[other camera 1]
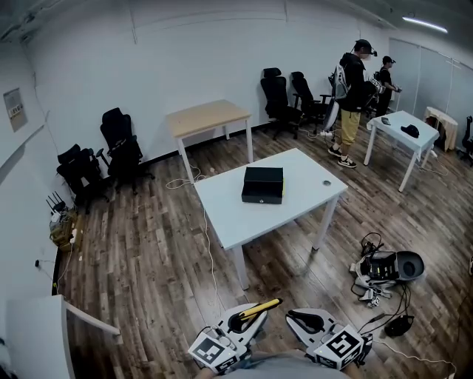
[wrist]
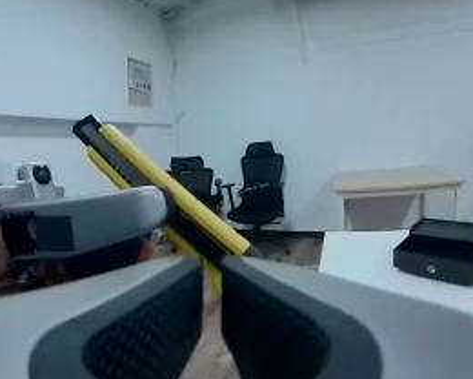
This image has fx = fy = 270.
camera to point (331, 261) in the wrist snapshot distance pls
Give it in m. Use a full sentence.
Relative to the camera, point (331, 261) in the wrist snapshot sits at a depth of 0.85 metres.
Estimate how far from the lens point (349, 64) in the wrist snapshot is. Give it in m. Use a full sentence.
In camera coordinates, point (349, 64) in the wrist snapshot has a depth of 2.58 metres.
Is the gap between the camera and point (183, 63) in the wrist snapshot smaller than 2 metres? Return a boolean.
False
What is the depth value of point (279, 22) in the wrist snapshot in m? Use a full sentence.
Point (279, 22) in the wrist snapshot is at a depth of 2.70 metres.
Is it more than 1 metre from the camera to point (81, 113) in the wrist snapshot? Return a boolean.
True
